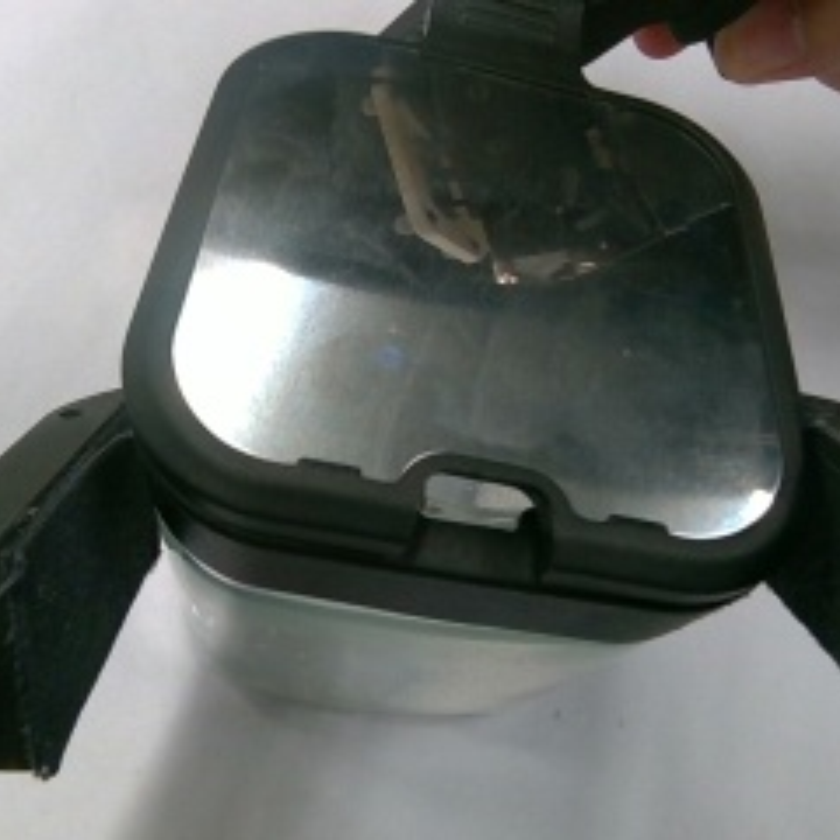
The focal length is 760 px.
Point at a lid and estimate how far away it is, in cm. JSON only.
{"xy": [460, 334], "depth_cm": 8.1}
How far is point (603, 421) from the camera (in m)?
0.078
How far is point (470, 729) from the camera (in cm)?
14.6
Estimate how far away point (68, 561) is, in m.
0.077
